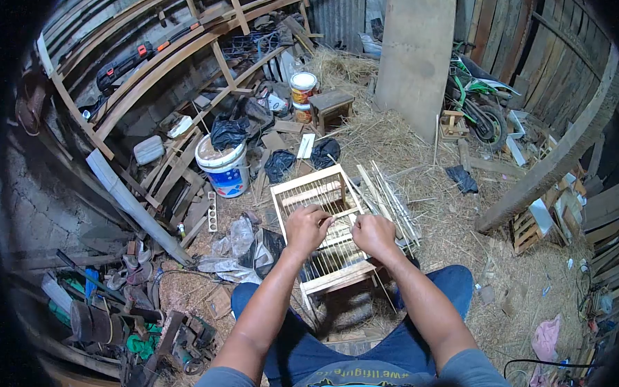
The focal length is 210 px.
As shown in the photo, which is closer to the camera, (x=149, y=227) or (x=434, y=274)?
(x=434, y=274)

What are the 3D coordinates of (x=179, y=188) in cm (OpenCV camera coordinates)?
(-88.0, -3.7, 125.5)

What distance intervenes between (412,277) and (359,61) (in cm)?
192.9

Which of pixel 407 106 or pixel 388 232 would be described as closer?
pixel 388 232

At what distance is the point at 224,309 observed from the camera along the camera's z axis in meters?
0.919

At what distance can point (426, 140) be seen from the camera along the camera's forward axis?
1353mm

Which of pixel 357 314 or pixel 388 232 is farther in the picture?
pixel 357 314

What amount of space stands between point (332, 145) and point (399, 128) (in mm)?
477

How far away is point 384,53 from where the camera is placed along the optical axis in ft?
3.873

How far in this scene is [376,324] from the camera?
2.658 feet

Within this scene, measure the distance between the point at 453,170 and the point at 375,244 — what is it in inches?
44.41

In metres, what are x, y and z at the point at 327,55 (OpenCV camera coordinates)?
(0.144, -1.247, 1.631)

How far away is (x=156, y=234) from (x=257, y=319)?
2.677 ft

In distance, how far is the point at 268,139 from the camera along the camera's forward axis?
1.517 m

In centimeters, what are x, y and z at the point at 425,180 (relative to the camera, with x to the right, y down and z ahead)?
(70.4, -8.0, 116.9)

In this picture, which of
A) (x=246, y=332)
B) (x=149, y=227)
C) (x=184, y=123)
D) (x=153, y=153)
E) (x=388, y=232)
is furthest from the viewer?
(x=184, y=123)

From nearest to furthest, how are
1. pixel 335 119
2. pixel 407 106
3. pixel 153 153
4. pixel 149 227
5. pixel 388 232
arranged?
pixel 388 232 < pixel 149 227 < pixel 153 153 < pixel 407 106 < pixel 335 119

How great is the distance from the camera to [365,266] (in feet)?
1.524

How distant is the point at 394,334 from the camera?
0.489 metres

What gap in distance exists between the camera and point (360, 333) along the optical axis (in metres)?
0.816

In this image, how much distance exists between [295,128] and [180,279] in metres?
1.310

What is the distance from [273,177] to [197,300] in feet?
2.835

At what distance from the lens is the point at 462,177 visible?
1102 millimetres
